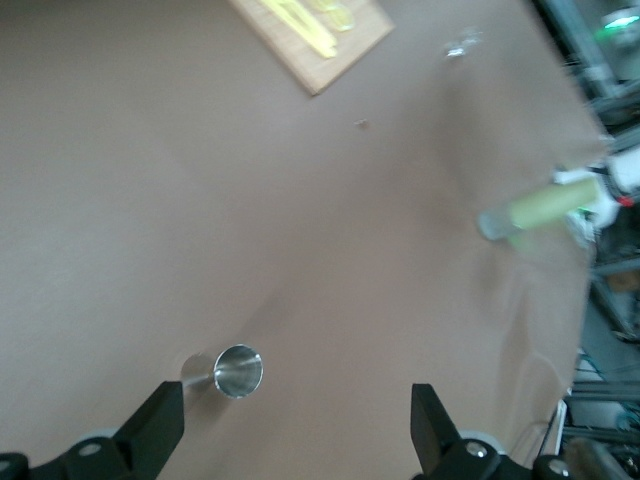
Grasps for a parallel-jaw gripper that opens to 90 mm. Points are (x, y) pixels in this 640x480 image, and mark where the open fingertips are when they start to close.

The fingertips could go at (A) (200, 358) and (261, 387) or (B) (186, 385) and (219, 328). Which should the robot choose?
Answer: A

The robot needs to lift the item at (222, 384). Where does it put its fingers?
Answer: [[221, 403], [252, 345]]

